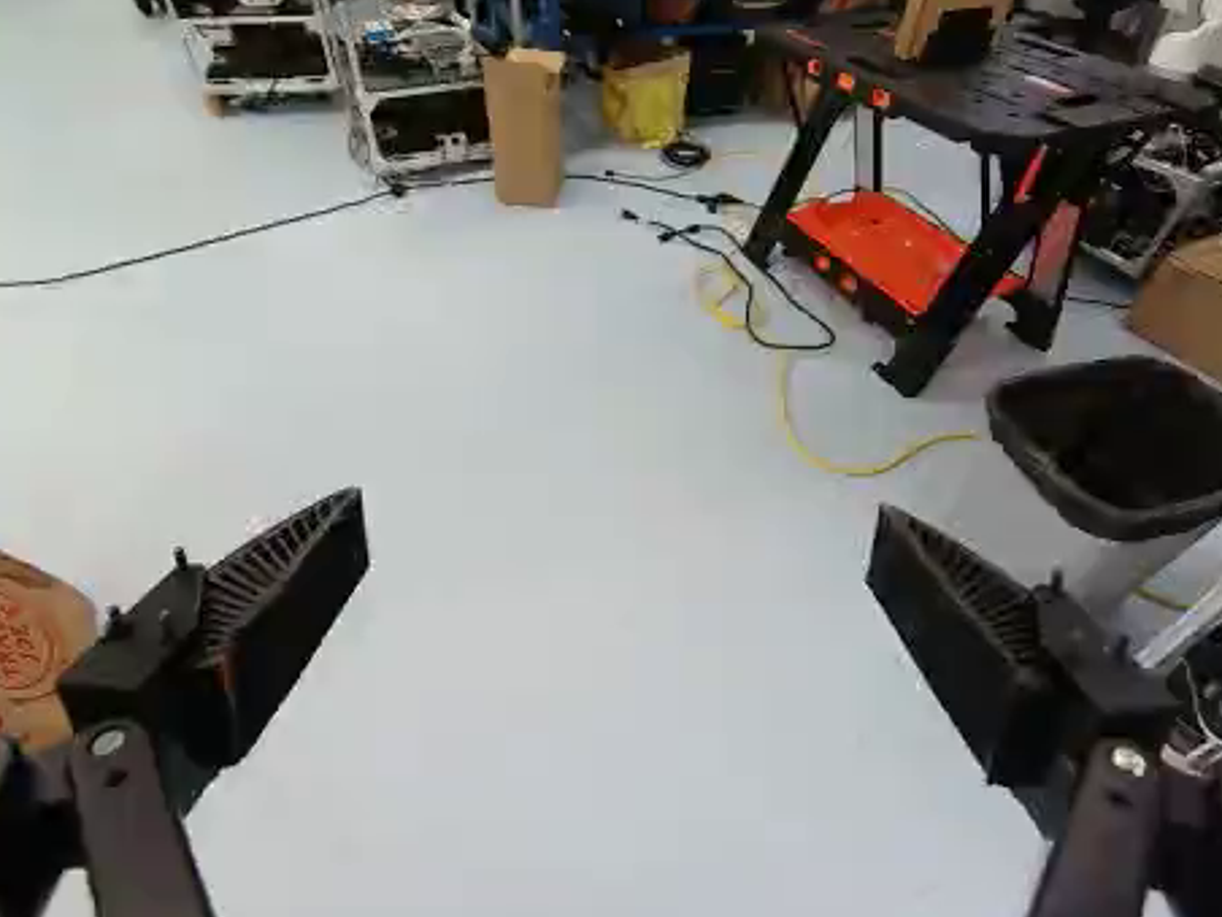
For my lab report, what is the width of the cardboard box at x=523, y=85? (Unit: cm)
Roughly 23.6 cm.

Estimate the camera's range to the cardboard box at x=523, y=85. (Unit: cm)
It's about 206.5 cm away.

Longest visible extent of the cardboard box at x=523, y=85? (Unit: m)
Probably 0.489 m.

